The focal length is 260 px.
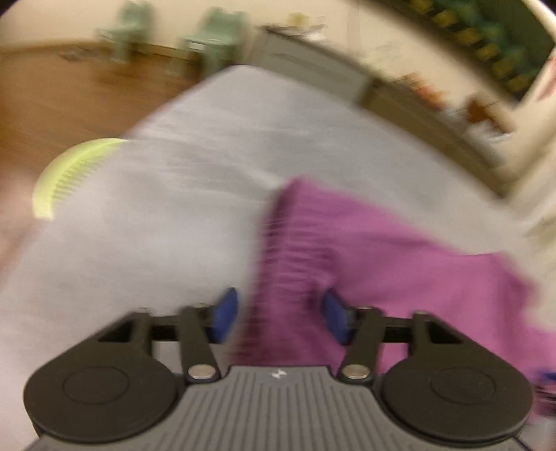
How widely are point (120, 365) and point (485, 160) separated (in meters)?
1.794

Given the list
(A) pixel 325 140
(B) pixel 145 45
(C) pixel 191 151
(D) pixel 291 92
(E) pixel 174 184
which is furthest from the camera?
(B) pixel 145 45

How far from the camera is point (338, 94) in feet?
4.036

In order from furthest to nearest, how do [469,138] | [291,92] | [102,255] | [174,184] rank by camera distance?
[469,138], [291,92], [174,184], [102,255]

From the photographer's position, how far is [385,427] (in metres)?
0.042

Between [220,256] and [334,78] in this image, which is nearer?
[220,256]

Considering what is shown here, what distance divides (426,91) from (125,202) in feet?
5.232

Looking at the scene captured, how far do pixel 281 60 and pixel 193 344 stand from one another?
1454 mm

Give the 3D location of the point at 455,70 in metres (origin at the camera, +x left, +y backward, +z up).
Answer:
(-1.145, -1.152, 1.103)

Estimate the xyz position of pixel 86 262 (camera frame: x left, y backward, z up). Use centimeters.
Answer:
(13.9, -15.2, -1.6)

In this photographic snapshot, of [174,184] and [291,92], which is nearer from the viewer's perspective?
[174,184]

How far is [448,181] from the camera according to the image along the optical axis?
1.481 feet

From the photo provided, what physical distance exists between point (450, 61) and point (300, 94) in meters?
1.532

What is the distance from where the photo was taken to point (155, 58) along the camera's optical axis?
1.453 meters

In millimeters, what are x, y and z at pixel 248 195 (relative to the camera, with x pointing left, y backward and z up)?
(28, -239, 41)

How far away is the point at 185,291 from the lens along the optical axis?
16.9cm

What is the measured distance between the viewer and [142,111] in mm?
1033

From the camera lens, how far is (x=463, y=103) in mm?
1292

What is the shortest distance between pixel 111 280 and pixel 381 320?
0.544 feet

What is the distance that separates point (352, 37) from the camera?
1.209 meters

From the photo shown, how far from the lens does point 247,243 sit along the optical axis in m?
0.208

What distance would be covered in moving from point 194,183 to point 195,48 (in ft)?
4.705

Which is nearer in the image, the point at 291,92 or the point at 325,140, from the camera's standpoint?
the point at 325,140
